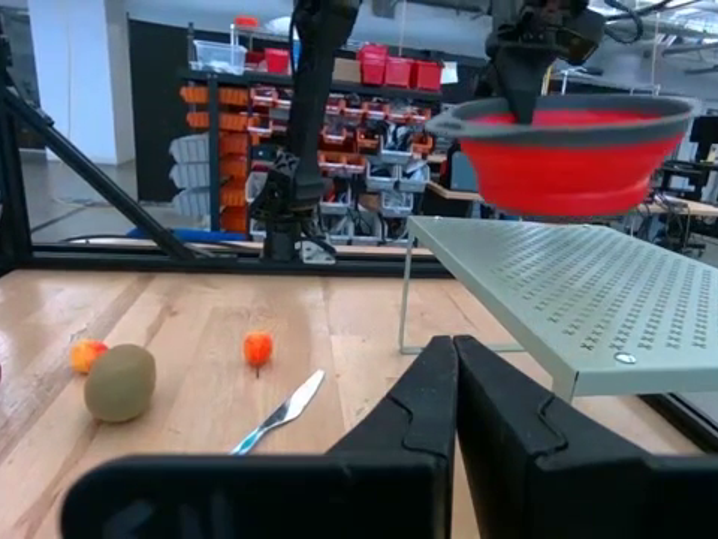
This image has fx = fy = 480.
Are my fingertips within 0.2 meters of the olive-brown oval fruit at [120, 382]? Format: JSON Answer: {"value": false}
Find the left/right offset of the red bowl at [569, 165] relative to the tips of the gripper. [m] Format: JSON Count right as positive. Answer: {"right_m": 0.099}
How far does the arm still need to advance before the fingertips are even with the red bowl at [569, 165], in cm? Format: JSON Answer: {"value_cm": 22.8}
